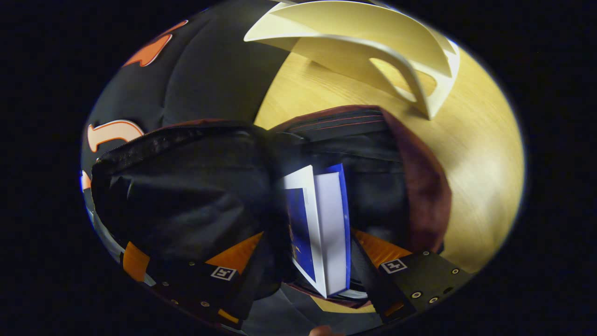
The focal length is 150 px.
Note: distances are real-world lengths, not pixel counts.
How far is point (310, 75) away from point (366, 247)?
0.36 m

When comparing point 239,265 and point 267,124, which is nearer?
point 239,265

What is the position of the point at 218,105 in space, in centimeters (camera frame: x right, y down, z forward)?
(-24.6, -22.6, 36.5)

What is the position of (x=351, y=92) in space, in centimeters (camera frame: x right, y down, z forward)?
(8.5, -14.6, 20.2)

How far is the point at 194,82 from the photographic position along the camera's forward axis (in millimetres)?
247

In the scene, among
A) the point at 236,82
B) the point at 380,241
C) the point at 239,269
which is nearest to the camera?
the point at 239,269

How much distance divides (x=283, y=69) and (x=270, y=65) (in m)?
0.05

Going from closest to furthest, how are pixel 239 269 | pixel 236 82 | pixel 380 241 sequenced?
pixel 239 269 < pixel 380 241 < pixel 236 82

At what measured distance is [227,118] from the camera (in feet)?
1.42

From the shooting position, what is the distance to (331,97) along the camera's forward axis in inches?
9.34

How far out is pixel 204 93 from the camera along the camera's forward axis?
29.7 cm

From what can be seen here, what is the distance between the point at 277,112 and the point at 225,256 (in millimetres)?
395

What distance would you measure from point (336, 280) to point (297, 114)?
336 mm

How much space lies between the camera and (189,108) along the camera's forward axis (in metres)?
0.30

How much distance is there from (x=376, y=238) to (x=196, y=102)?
0.49 m

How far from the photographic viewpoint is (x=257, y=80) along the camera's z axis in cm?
38.5

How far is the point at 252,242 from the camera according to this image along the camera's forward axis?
0.12m

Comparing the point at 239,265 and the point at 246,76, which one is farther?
the point at 246,76

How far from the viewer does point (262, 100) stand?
46.8 centimetres

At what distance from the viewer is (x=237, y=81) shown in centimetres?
33.8

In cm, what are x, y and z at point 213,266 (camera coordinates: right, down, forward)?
(-5.4, 6.7, 6.5)

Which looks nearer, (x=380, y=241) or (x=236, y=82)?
(x=380, y=241)

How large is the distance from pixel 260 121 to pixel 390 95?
0.42 meters
